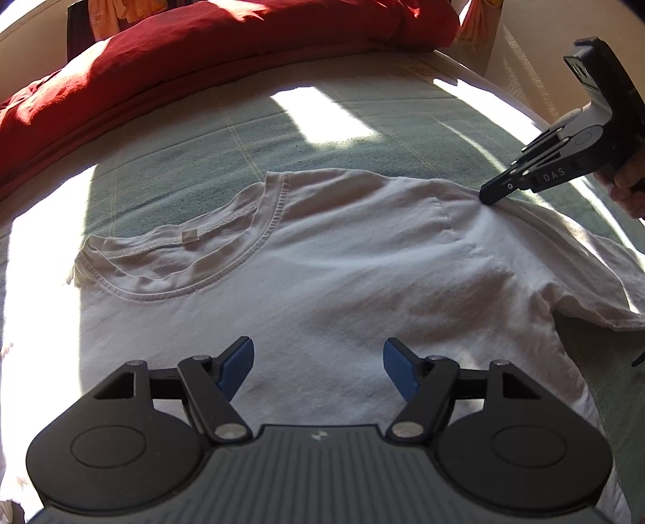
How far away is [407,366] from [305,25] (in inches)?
22.66

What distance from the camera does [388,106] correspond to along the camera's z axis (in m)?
0.362

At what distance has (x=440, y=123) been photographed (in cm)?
34.6

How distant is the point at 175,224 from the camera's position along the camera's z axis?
0.787 ft

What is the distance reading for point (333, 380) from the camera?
0.165 meters

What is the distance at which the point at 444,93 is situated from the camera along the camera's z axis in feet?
1.362

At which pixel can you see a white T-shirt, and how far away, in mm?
(323, 291), 198 mm

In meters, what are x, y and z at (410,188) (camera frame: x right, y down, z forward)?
(0.081, -0.074, 0.250)

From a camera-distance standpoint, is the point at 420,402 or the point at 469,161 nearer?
the point at 420,402

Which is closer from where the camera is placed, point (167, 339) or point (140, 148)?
point (167, 339)

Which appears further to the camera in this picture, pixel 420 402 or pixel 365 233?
pixel 365 233

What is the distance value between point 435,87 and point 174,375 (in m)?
0.555

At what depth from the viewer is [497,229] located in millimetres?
228

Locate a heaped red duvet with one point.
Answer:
(226, 51)

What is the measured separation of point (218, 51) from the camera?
383mm

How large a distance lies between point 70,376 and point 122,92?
0.442 metres

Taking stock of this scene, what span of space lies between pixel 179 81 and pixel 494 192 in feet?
1.597

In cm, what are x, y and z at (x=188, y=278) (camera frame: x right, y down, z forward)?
(-9.6, 0.5, 20.6)

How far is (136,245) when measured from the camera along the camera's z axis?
22.6 centimetres
